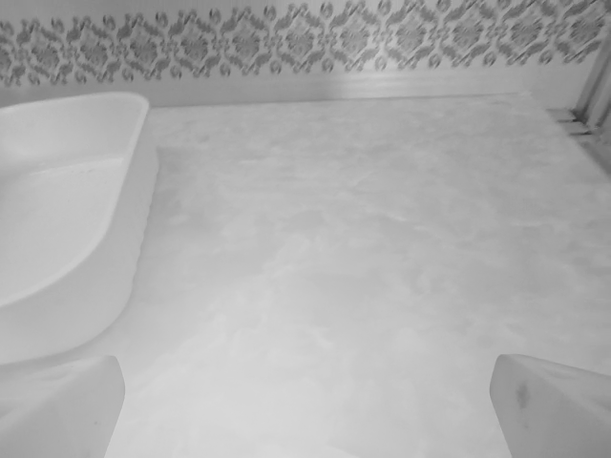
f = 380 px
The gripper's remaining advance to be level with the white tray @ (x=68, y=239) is 190 mm.
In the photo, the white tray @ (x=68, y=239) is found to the left of the gripper.
